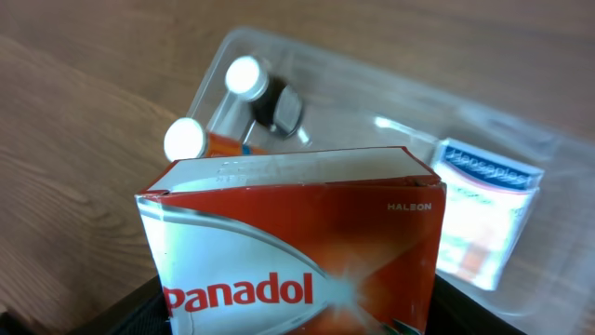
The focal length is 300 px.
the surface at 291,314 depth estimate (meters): 0.07
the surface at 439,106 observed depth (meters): 0.31
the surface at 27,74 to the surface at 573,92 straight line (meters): 0.73
